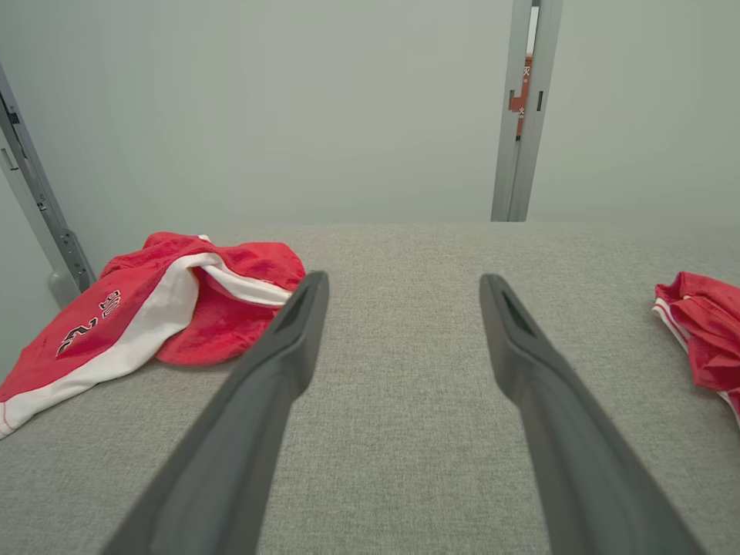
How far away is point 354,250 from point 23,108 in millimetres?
818

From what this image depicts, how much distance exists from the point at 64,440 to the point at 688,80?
97.6 centimetres

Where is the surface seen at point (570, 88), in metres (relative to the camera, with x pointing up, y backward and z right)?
(0.346, -0.648, 0.365)

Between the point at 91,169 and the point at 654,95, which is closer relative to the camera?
the point at 654,95

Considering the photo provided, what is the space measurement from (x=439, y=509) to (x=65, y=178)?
3.280ft

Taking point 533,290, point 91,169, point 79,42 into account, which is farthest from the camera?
point 91,169

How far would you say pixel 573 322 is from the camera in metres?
0.29

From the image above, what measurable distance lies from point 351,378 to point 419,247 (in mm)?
201

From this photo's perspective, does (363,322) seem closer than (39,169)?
Yes

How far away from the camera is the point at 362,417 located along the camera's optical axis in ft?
0.79

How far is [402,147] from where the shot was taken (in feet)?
2.40

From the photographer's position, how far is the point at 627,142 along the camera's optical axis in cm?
68.6

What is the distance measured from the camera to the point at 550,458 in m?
0.06

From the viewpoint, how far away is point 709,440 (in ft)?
0.68

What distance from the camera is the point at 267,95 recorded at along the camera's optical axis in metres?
0.70

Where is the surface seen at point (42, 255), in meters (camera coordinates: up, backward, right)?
(0.038, -0.649, -0.562)

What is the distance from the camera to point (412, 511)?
195 mm

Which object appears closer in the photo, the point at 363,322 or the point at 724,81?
the point at 363,322

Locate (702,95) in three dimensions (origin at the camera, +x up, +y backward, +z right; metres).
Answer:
(0.335, -0.630, 0.614)

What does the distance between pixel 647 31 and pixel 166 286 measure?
817 millimetres

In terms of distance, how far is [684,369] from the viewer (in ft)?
0.81

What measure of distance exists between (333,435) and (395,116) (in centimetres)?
62.4

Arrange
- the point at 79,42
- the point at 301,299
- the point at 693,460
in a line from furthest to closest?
the point at 79,42
the point at 693,460
the point at 301,299
